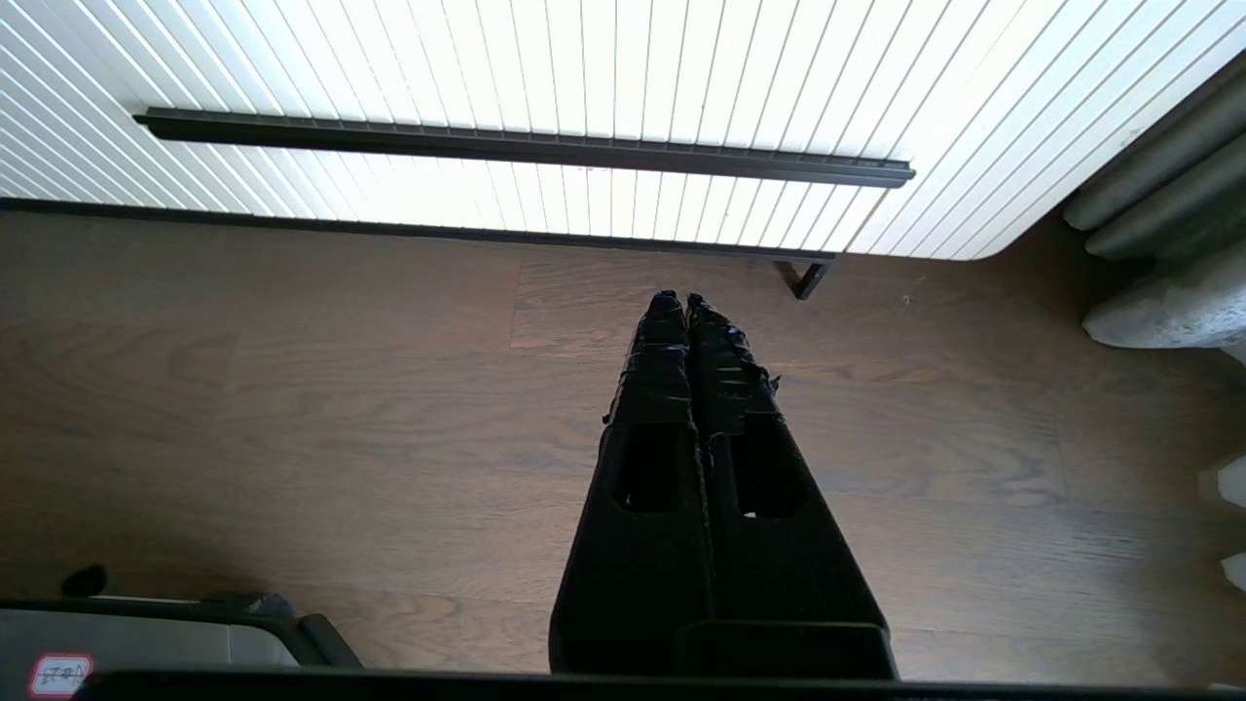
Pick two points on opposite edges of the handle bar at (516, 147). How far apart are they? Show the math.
Real span ≈ 60.2 cm
Endpoints: (136, 122), (915, 174)
Span in pixels = √((915 − 136)² + (174 − 122)²) = 781 px
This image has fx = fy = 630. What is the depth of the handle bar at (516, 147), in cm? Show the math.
Depth = focal length × real span / span in pixels = 630 × 60.2 / 781 = 48.6 cm
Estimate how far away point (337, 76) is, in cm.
44.4
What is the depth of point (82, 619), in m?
0.385
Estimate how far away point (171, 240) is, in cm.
75.6
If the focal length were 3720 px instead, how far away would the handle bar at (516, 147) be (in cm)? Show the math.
Depth = focal length × real span / span in pixels = 3720 × 60.2 / 781 = 286.7 cm
